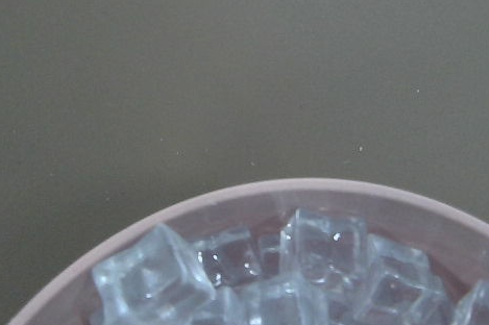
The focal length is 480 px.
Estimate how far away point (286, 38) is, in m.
0.247
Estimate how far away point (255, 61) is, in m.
0.243
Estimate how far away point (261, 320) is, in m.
0.154
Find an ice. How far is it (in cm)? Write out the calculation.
Location: (152, 283)
Endpoints: (104, 316), (197, 256)
Size in the image = √((197 - 104)² + (316 - 256)²) = 111 px
Physical size ≈ 3.4 cm
Distance from the camera = focal length × physical size / size in the image = 480 × 3.4 / 111 = 14.7 cm
